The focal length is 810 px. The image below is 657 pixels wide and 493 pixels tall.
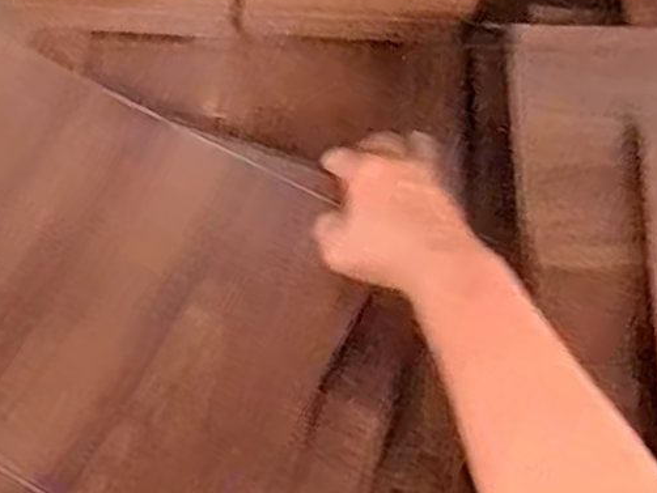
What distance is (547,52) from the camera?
47.6 cm

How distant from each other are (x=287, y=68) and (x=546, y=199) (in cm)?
24.1

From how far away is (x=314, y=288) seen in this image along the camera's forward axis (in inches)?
20.18

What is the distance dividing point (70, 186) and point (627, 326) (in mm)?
359

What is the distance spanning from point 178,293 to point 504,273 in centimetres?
22.1

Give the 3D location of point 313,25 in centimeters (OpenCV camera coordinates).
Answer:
(-1.2, -16.4, 58.5)

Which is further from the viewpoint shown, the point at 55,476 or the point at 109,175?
the point at 109,175

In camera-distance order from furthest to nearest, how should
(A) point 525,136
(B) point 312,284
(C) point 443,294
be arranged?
(B) point 312,284 > (A) point 525,136 > (C) point 443,294

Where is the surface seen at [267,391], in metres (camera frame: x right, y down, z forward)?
(-0.038, 0.087, 0.497)

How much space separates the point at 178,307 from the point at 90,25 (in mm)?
249

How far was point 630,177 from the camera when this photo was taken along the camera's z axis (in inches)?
17.55

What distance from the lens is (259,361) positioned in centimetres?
50.2

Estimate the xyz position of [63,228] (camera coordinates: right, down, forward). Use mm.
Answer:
(-178, -13, 531)

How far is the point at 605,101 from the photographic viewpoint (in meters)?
0.463

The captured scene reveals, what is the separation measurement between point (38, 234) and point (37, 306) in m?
0.051

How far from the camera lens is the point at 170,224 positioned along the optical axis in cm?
53.0

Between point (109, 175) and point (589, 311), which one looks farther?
point (109, 175)

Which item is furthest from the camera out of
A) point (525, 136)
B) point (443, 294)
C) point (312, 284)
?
point (312, 284)

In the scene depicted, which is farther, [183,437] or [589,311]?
[183,437]

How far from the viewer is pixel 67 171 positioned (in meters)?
0.545

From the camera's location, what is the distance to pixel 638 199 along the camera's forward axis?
1.445 feet

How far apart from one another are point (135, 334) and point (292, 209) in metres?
0.127

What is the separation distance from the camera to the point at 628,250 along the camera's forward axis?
431mm
